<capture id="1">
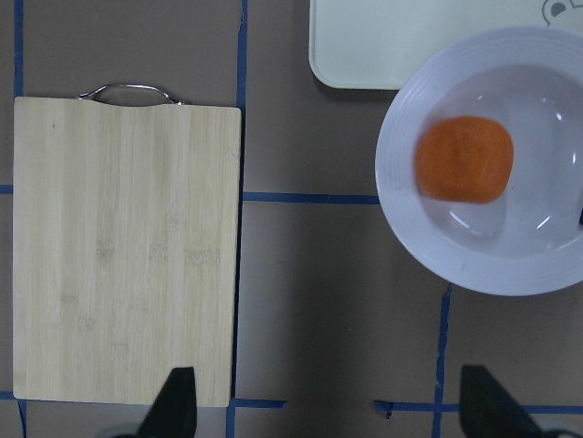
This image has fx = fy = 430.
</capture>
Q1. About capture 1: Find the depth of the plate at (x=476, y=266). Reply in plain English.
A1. Roughly 443 millimetres.

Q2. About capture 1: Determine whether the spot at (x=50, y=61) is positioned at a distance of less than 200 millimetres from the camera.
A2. no

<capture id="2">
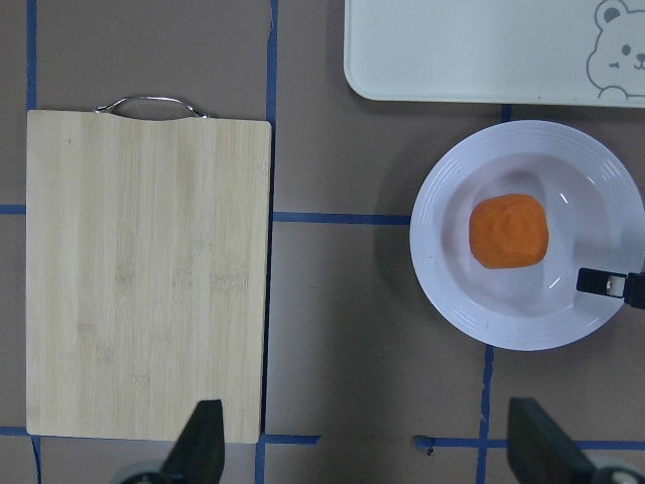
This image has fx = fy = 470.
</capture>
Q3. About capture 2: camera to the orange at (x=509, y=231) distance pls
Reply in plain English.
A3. 440 millimetres.

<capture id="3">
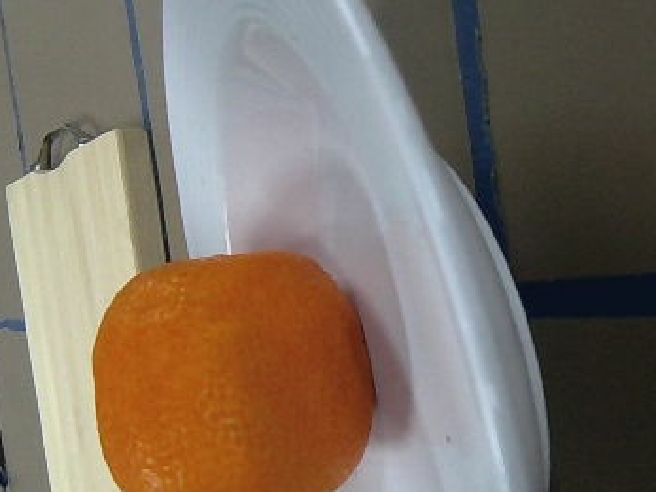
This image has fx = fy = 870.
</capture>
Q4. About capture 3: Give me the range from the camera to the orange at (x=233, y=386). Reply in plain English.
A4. I'd say 190 millimetres.

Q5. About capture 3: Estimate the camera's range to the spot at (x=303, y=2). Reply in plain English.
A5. It's about 164 millimetres away.

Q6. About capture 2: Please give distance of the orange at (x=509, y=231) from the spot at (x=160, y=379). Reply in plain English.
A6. Somewhere around 374 millimetres.

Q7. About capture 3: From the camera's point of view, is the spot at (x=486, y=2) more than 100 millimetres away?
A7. yes

